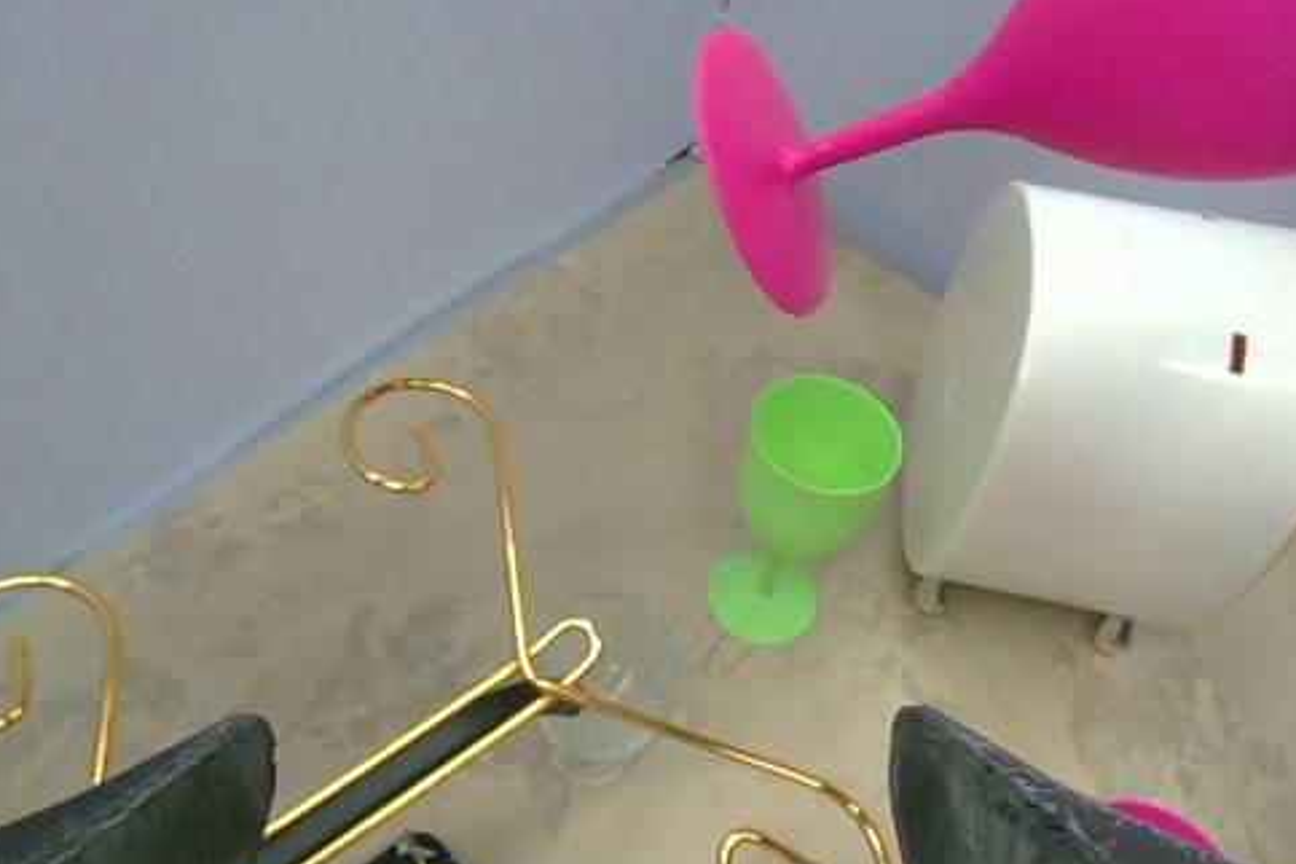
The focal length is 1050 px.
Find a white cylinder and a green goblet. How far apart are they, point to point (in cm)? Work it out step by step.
White cylinder: at (1133, 403), depth ≈ 52.8 cm
Green goblet: at (822, 457), depth ≈ 62.4 cm
Gap across the image ≈ 14.3 cm
Depth gap = 62.4 − 52.8 = 9.6 cm
Distance = √(gap across the image² + depth gap²) = √(14.3² + 9.6²) = 17.2 cm
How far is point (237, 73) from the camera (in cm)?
57.3
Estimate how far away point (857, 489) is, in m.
0.602
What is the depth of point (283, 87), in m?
0.603
